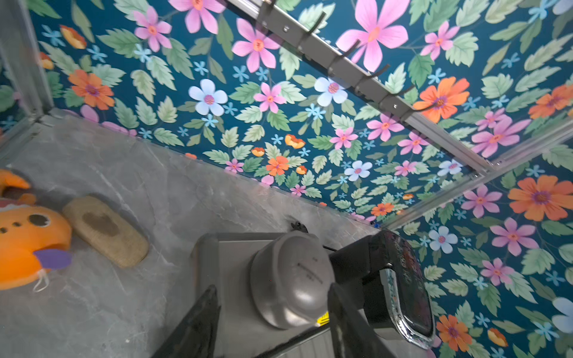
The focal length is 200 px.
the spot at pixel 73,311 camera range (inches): 12
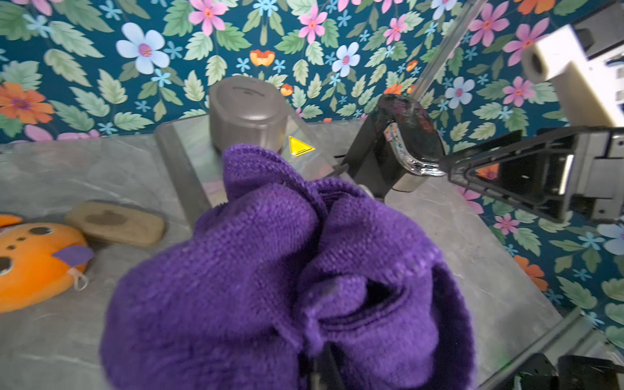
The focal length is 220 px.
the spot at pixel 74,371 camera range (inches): 12
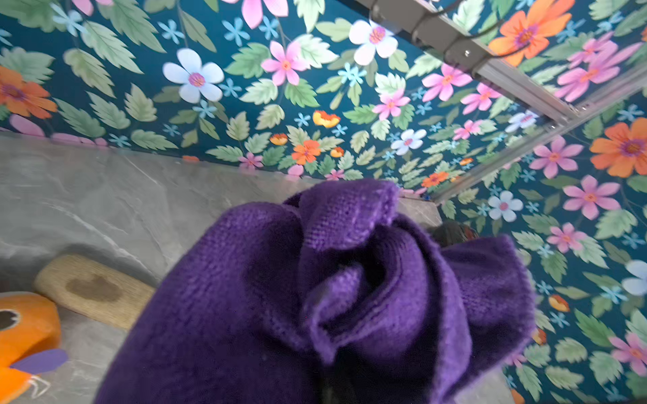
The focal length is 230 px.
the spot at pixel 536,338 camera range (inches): 26
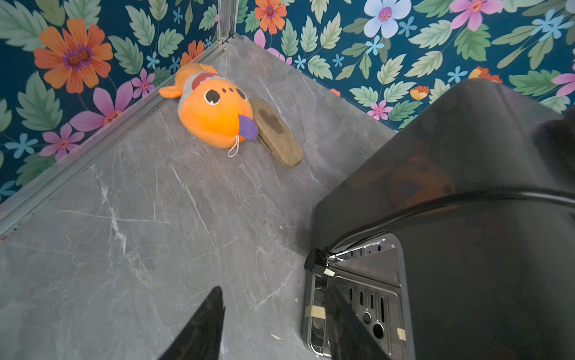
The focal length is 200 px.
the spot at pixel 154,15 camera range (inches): 15
